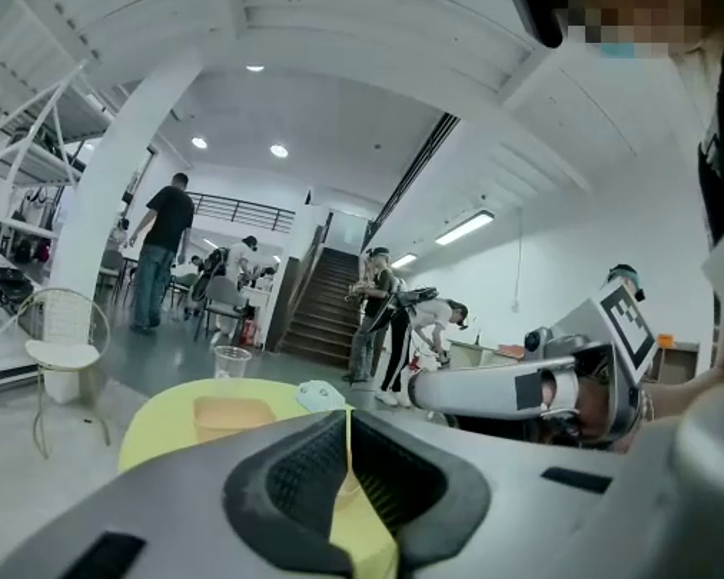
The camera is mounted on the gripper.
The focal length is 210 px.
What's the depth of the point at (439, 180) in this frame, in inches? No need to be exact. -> about 95in
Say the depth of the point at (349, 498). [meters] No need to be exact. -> about 0.23m
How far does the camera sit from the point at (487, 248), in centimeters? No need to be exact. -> about 294cm
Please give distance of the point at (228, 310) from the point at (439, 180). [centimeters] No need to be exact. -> about 290cm
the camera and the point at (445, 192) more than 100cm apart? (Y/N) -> Y
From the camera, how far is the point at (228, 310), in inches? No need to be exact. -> about 86in
